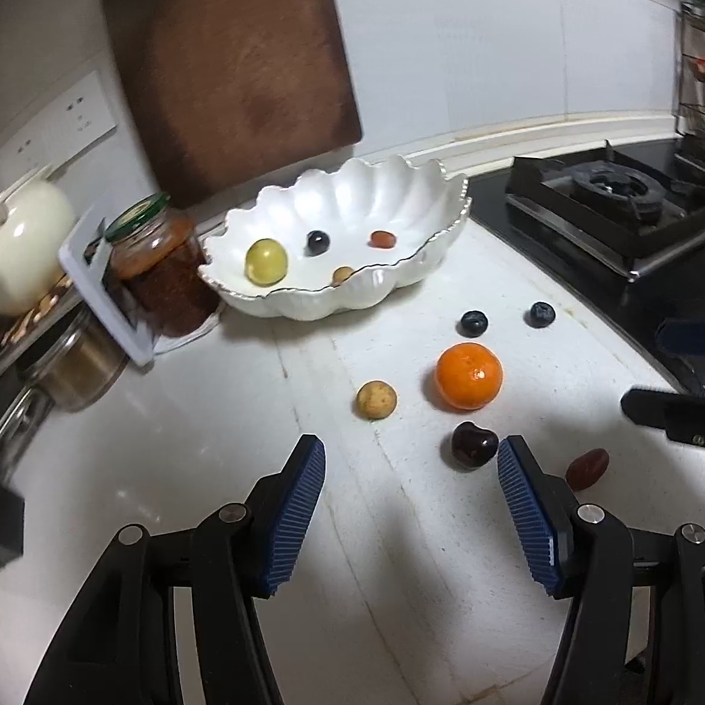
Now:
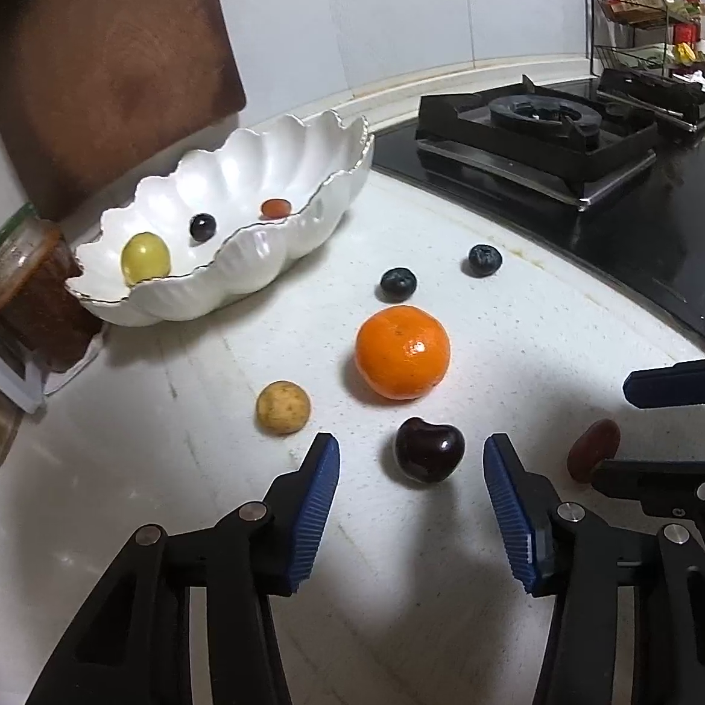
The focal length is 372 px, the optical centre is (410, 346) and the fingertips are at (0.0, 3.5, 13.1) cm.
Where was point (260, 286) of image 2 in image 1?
[368, 306]
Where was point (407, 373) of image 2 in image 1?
[469, 391]
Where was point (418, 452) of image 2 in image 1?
[467, 445]
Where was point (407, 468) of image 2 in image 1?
[457, 455]
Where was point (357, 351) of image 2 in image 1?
[436, 370]
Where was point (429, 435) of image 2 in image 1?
[476, 435]
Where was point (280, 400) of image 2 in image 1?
[377, 394]
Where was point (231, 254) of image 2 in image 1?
[355, 282]
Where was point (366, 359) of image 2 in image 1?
[442, 377]
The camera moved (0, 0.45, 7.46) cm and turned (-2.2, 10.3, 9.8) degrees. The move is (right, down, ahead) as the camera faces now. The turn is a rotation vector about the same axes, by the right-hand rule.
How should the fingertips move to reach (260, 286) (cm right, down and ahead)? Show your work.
Match in image 1: (368, 306)
Lens distortion: too large to triangulate
Depth ≈ 22.3 cm
Right of the camera ≈ -9.6 cm
Down from the camera ≈ -3.9 cm
From the fingertips = (right, down, depth) - fingertips = (-9.6, -3.9, 22.3) - (0.0, 3.5, 13.1) = (-9.6, -7.4, 9.2) cm
Would the fingertips close on that exact spot? no
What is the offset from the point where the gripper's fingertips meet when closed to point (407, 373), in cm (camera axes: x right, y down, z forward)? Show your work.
Match in image 1: (469, 391)
Lens distortion: small
Corrected for the turn = (469, 391) rotated by (2.2, -10.3, -9.8) degrees = (407, 371)
Shift in y = 371 - 373 = -2 px, too small to triangulate
Depth ≈ 16.3 cm
Right of the camera = (x - centre x) · depth / focal length = (407 - 410) · 16.3 / 372 = -0.1 cm
Down from the camera = (y - centre y) · depth / focal length = (373 - 346) · 16.3 / 372 = 1.2 cm
From the fingertips = (right, down, depth) - fingertips = (-0.1, 1.2, 16.3) - (0.0, 3.5, 13.1) = (-0.1, -2.3, 3.2) cm
Would the fingertips close on that exact spot? no
